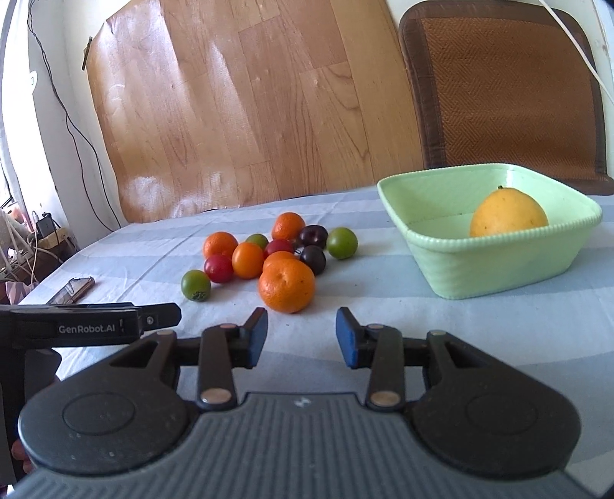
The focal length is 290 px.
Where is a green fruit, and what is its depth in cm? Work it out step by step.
Location: (342, 243)
Edge pixels: (342, 227), (342, 259)
Apparent size = 259 − 227 = 32 px
True size ≈ 2.8 cm
Depth = focal length × true size / apparent size = 290 × 2.8 / 32 = 25.4 cm
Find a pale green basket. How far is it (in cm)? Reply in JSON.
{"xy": [431, 207], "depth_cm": 28.3}
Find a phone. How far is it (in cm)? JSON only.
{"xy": [77, 286], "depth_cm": 33.5}
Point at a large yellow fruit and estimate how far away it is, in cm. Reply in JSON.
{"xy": [508, 210], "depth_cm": 14.8}
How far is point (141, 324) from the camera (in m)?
0.157
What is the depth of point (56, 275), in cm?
45.0
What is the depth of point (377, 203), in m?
0.390
